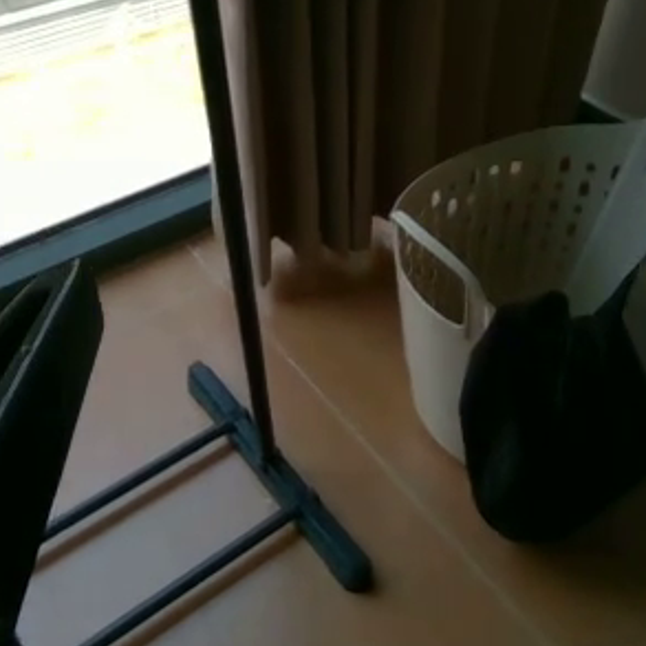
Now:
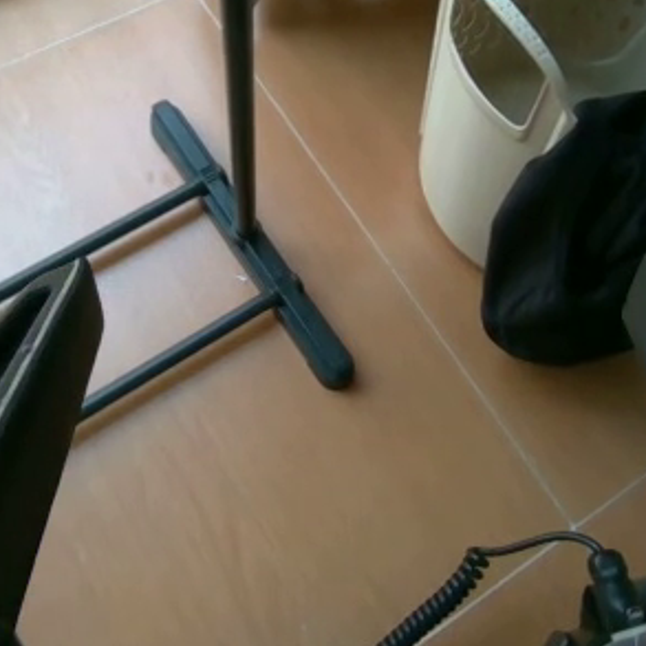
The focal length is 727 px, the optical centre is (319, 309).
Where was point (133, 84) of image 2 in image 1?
[174, 354]
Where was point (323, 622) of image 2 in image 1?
out of view
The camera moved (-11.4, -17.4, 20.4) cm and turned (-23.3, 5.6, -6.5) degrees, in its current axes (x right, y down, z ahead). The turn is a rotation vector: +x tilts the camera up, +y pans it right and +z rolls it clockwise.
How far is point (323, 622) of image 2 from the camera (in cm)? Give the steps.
Match in image 1: out of view, so can't triangulate
Depth by eye ≈ 68.5 cm
